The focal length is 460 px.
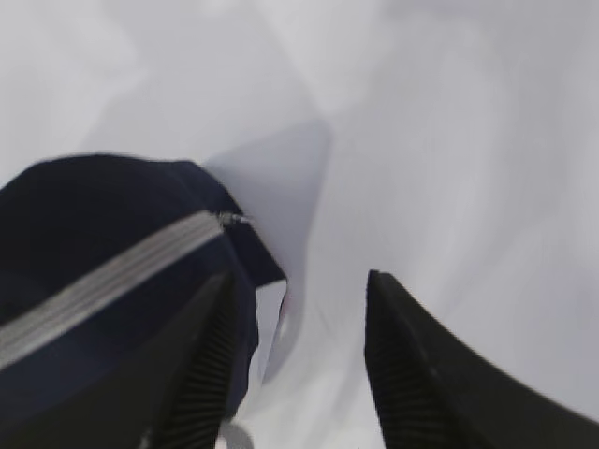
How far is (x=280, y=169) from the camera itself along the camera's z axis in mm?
390

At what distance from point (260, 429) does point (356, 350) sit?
0.329 feet

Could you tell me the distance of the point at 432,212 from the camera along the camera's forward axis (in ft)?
1.194

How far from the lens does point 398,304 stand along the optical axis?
9.9 cm

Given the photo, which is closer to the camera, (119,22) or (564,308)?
(564,308)

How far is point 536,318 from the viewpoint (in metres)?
0.342

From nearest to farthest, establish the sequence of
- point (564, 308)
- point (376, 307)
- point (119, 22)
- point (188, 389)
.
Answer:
point (188, 389) → point (376, 307) → point (564, 308) → point (119, 22)

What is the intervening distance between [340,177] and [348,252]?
6.2 centimetres

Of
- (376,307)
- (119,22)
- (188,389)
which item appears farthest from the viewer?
(119,22)

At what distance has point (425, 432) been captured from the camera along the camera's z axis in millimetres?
73

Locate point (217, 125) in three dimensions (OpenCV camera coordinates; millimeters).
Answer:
(-74, -72, 405)

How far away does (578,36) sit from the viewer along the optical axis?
1.189 feet

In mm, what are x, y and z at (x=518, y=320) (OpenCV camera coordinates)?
(161, 84, 345)

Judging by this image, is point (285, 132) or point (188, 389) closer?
point (188, 389)

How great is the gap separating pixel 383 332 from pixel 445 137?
299 millimetres

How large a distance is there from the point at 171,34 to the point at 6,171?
20.0cm

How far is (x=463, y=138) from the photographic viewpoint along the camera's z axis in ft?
1.208

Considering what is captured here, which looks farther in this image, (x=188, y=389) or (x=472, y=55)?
(x=472, y=55)

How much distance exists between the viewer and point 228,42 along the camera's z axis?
0.415 m

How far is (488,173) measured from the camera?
36.0 cm

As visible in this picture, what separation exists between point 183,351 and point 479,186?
12.70 inches

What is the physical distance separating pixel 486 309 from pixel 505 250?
4.7cm

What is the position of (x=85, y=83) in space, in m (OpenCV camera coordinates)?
(-0.202, -0.116, 0.433)
